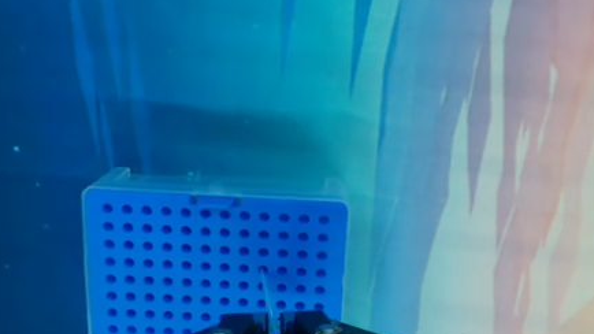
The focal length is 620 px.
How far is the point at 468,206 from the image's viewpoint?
1.016ft

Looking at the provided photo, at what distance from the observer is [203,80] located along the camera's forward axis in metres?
0.296

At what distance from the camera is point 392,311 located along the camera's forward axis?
0.328 m

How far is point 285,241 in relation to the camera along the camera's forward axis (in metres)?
0.282

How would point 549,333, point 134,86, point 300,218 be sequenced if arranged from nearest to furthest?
point 300,218
point 134,86
point 549,333

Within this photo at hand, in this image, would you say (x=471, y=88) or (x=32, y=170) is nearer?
(x=471, y=88)

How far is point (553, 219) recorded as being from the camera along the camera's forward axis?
310mm

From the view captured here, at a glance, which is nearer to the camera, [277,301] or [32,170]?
[277,301]

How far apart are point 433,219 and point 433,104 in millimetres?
58

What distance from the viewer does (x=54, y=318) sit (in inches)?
13.28

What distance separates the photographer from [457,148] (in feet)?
0.989

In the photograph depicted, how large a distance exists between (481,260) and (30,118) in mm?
238

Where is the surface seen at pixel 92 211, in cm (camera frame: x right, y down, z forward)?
(-9.4, 2.0, 28.1)

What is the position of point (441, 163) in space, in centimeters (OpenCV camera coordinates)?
(7.0, -0.2, 30.4)

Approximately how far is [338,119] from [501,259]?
0.110m

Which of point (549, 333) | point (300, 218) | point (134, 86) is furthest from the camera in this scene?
point (549, 333)

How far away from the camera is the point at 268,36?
28.9 centimetres

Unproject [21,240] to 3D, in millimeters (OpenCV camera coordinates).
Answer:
(-146, 39, 325)

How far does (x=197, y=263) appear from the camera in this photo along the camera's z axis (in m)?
0.288

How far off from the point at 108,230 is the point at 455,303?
0.587 feet

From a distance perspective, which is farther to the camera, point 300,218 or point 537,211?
point 537,211

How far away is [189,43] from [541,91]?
166mm

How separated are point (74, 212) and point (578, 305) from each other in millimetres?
264
